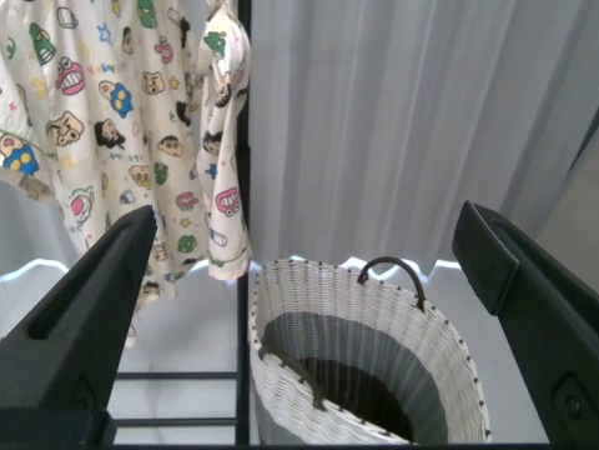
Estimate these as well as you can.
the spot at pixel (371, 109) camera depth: 1329 millimeters.
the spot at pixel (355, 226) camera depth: 1609 millimeters.
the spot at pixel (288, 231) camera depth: 1532 millimeters.
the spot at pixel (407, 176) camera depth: 1509 millimeters.
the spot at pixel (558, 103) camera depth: 1430 millimeters.
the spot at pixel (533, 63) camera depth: 1330 millimeters.
